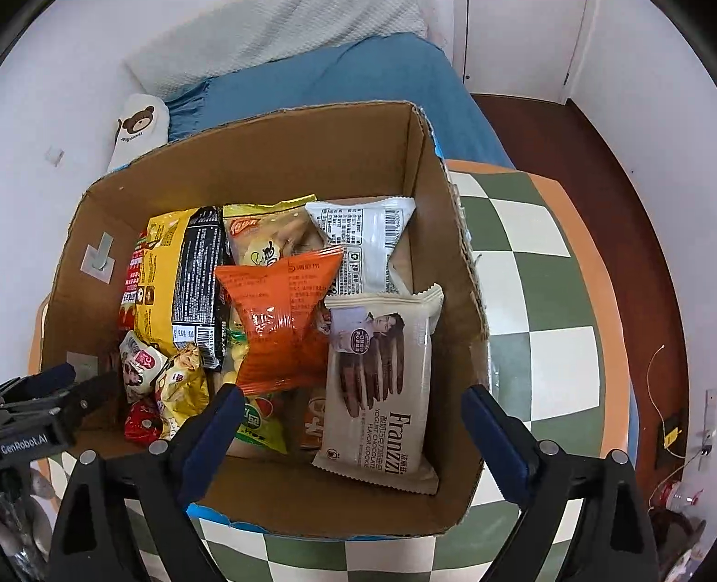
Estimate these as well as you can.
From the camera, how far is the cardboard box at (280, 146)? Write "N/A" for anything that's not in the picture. roughly 0.196 m
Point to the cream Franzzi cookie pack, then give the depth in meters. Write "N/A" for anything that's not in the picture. (378, 387), 0.150 m
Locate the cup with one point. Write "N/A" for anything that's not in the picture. N/A
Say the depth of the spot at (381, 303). roughly 0.161 m
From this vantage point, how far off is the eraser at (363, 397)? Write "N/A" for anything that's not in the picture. N/A
